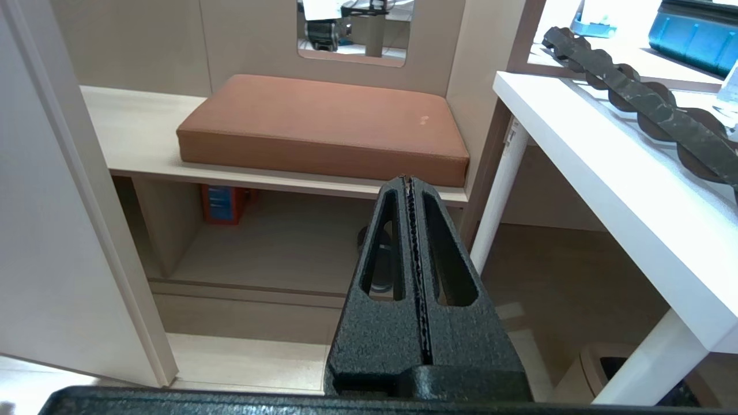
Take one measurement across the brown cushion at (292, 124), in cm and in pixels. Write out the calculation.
Actual size ~ 66.3 cm
Opposite edges: (189, 115), (463, 141)
Apparent size = sqrt((463 - 189)**2 + (141 - 115)**2) = 275 px
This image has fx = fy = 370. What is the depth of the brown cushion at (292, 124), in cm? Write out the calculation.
Distance from the camera = focal length * actual size / apparent size = 370 * 66.3 / 275 = 89.2 cm
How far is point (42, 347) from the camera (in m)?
0.826
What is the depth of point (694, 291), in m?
0.256
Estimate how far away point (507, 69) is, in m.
0.684
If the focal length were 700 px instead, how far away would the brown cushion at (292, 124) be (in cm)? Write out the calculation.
Distance from the camera = focal length * actual size / apparent size = 700 * 66.3 / 275 = 168.8 cm
